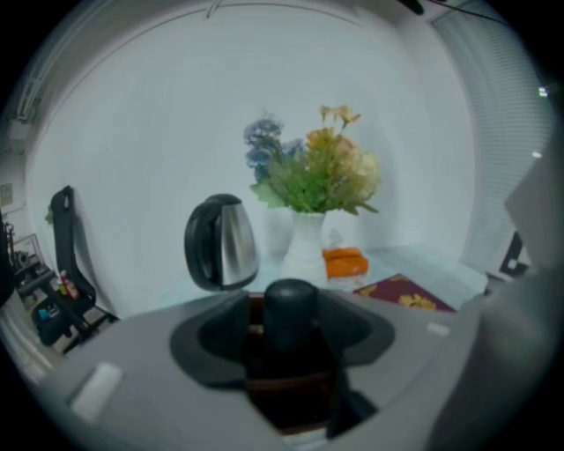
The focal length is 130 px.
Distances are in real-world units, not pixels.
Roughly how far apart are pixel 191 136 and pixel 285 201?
0.453 m

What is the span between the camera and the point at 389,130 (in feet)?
1.322

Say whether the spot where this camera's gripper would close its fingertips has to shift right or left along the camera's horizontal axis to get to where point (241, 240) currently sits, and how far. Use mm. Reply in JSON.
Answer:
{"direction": "left", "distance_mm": 105}

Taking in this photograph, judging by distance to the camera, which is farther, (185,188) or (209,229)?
(185,188)

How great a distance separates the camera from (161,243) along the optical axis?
437mm

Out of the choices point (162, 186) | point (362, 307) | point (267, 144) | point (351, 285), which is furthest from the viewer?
point (162, 186)

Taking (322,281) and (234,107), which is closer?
(322,281)

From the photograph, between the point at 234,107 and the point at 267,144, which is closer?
the point at 267,144

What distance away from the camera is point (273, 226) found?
1.554 feet

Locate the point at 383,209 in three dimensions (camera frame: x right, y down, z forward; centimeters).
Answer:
(43.5, -7.4, 49.4)

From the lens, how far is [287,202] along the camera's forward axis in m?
0.204

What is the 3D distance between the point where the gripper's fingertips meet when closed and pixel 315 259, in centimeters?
11.6

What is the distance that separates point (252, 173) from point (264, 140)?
0.853 feet

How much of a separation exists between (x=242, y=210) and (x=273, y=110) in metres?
0.365

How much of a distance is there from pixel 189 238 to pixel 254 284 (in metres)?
0.200

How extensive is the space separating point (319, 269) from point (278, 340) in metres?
0.149

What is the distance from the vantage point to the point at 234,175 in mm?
413

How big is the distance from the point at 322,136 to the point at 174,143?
0.521m

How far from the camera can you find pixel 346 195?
0.576 ft

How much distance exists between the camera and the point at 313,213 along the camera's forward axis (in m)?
0.193

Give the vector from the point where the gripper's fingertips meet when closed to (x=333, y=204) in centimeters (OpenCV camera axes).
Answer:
(6.7, -8.6, 8.1)

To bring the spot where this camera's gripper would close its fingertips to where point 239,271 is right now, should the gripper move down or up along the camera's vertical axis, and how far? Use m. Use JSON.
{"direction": "down", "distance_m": 0.054}

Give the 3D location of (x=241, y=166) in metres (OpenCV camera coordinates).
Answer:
(-0.140, -0.200, 0.407)

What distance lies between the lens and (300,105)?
1.197ft

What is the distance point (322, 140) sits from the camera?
0.524 ft

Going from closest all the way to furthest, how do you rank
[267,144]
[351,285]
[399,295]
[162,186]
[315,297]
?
[315,297] < [267,144] < [399,295] < [351,285] < [162,186]

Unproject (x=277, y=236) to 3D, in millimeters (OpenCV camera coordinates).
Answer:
(-23, 38, 485)
